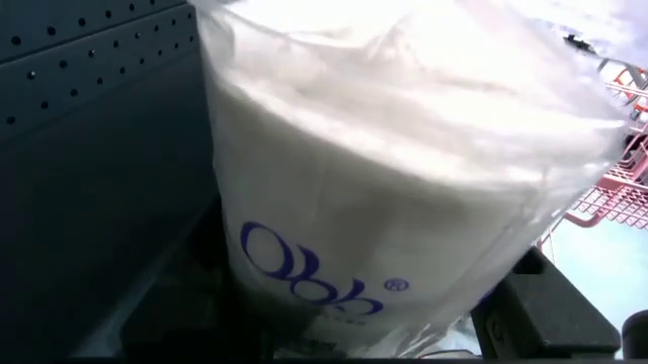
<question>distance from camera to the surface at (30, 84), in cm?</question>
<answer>Estimated at 23.9 centimetres.</answer>
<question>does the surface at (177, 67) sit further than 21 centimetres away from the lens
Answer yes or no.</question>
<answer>yes</answer>
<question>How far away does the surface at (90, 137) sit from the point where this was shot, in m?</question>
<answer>0.254 metres, roughly.</answer>
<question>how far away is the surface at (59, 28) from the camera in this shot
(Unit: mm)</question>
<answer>Depth: 245 millimetres.</answer>
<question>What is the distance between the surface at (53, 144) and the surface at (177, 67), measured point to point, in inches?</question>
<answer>Best guess: 5.6 inches.</answer>
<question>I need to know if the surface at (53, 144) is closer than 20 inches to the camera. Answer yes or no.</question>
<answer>yes</answer>
